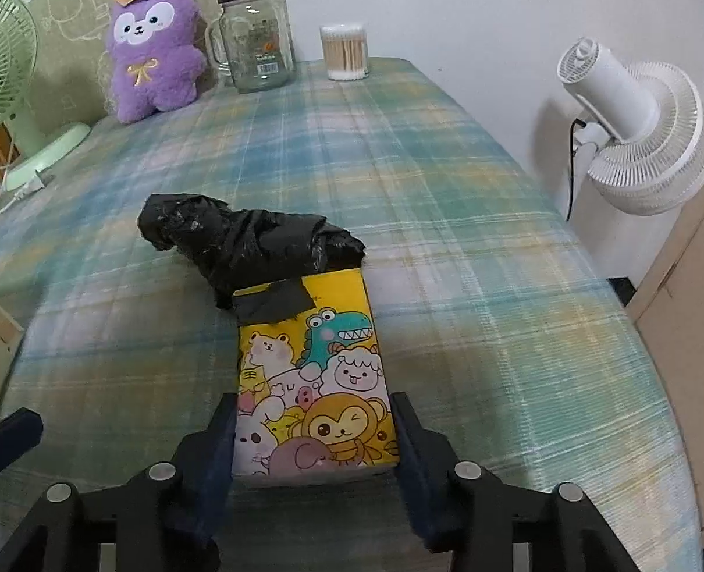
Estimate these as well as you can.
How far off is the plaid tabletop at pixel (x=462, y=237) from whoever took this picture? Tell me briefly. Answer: The camera is 186 mm from the plaid tabletop at pixel (x=462, y=237).
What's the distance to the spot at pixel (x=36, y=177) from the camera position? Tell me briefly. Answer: Its depth is about 292 mm.
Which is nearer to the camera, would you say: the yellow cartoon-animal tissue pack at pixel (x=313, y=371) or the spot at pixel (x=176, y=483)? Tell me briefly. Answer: The spot at pixel (x=176, y=483) sits closer.
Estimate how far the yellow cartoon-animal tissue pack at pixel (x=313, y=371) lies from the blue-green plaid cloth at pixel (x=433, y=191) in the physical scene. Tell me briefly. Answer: Straight line: 150 mm.
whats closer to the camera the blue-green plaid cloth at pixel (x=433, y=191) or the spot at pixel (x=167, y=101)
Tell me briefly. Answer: The blue-green plaid cloth at pixel (x=433, y=191) sits closer.
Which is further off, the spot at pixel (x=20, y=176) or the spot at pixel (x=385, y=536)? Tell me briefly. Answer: The spot at pixel (x=20, y=176) is farther.
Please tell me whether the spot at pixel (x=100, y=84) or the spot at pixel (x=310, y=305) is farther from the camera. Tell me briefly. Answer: It would be the spot at pixel (x=100, y=84).
